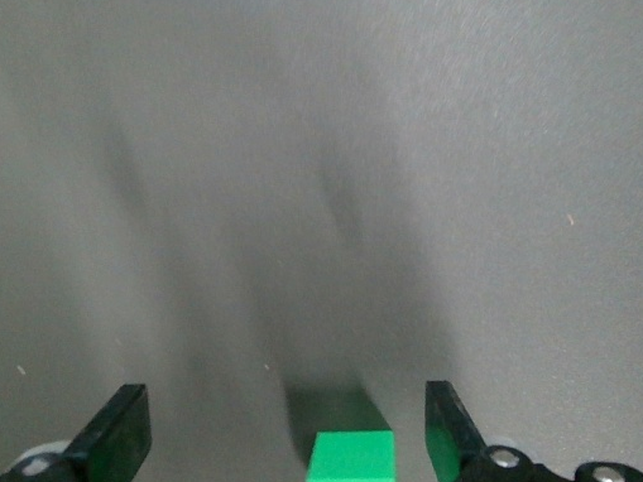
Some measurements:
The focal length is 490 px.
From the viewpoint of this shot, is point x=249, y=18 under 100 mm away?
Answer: No.
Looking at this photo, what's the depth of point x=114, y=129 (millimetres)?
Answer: 210 mm.
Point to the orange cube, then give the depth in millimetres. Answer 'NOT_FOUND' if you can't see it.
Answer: NOT_FOUND
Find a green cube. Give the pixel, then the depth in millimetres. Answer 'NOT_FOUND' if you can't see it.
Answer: x=351, y=480, 195 mm
